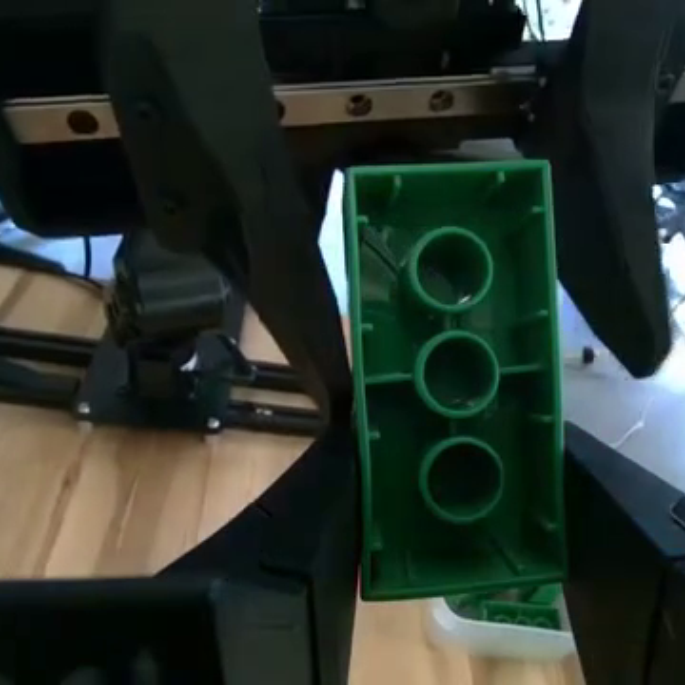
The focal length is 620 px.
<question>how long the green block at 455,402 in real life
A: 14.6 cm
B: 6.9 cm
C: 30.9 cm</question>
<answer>B</answer>
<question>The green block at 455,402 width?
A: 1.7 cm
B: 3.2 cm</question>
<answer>B</answer>
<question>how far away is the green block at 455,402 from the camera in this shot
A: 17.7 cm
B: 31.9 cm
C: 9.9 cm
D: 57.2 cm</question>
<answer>C</answer>
